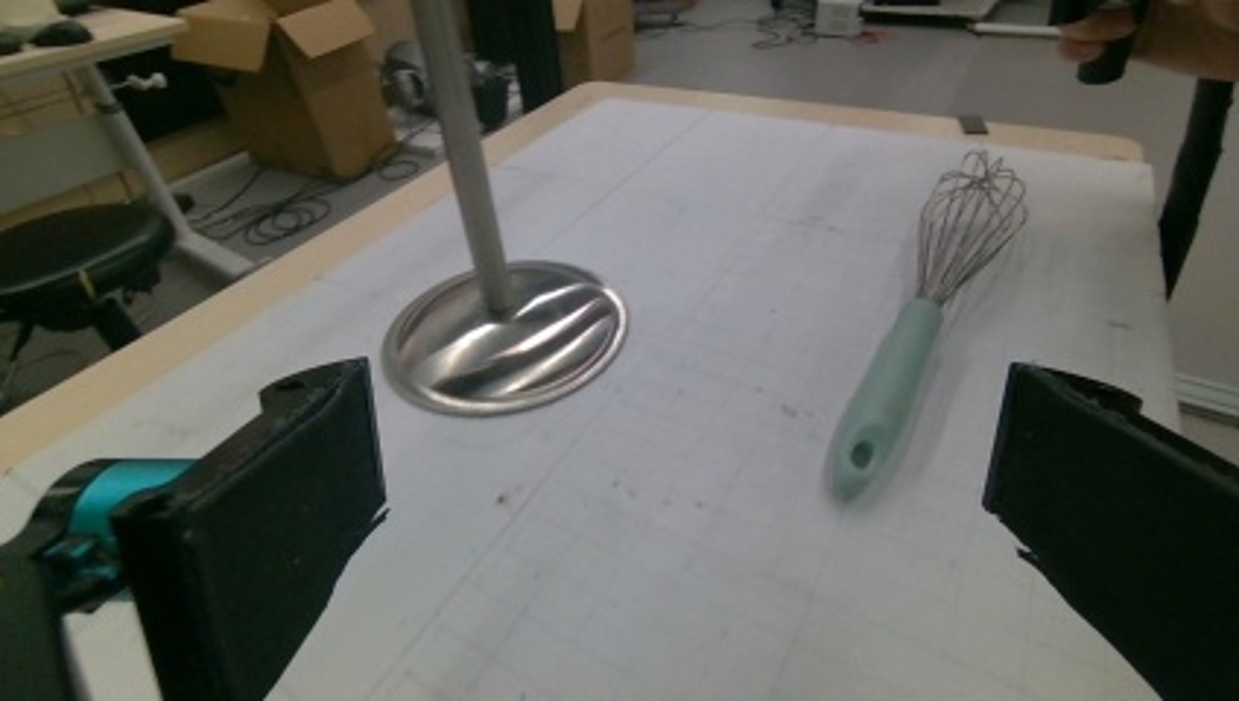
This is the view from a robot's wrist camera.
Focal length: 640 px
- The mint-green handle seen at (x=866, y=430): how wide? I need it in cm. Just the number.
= 2.4
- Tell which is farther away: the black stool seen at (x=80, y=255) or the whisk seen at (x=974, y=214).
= black stool
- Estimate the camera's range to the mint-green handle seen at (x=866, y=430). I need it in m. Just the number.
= 0.276
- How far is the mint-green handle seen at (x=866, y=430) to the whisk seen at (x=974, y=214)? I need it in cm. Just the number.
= 26.6
